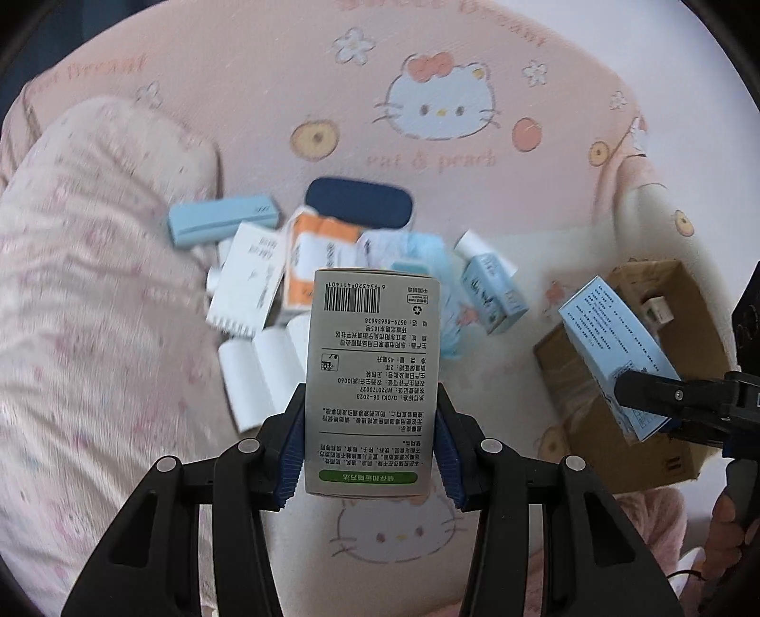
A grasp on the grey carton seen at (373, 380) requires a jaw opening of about 4.9 cm.
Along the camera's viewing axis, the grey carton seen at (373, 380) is 10.4 cm out.
